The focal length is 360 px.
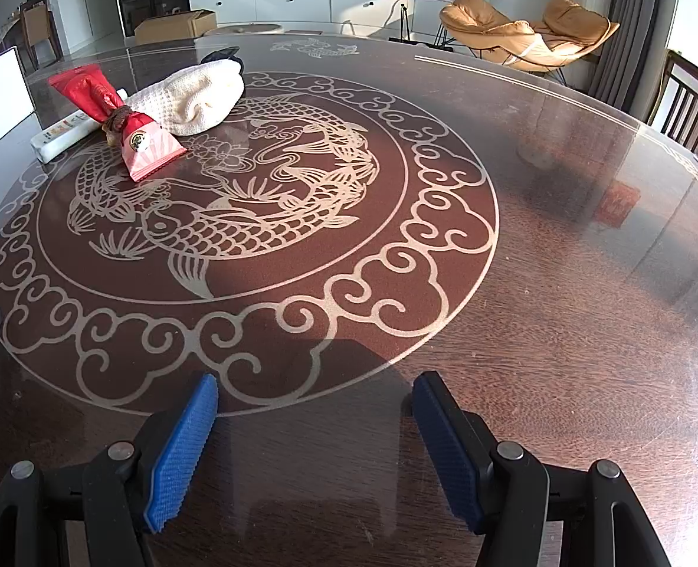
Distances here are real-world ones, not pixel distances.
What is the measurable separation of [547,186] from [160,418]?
251mm

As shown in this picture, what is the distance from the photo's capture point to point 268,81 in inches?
11.48

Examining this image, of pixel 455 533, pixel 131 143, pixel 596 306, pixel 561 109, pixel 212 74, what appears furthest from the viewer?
pixel 561 109

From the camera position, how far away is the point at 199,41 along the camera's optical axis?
0.421m

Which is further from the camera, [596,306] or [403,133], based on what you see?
[403,133]

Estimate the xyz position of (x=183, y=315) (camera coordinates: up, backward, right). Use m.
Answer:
(-0.013, -0.135, -0.066)

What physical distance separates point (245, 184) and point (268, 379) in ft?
0.375

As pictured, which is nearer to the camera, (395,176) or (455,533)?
(455,533)

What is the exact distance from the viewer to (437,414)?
0.305 feet

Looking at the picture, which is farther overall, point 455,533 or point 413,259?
point 413,259

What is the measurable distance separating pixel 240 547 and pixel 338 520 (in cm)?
3.2

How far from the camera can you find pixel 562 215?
197mm

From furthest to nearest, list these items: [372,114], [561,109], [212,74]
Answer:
[561,109], [372,114], [212,74]

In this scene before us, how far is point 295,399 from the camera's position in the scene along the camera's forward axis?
119mm

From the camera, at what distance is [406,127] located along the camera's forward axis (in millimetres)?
244

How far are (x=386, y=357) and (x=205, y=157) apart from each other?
0.547 ft

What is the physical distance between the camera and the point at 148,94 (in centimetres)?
20.8

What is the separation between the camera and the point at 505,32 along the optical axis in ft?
3.948

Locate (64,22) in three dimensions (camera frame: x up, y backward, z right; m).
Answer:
(2.971, -2.274, -3.047)

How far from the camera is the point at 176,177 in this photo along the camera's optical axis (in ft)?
0.629

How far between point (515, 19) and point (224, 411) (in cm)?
297.1

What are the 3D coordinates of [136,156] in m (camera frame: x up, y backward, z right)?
(0.079, -0.185, -0.128)

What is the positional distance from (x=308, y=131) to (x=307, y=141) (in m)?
0.013
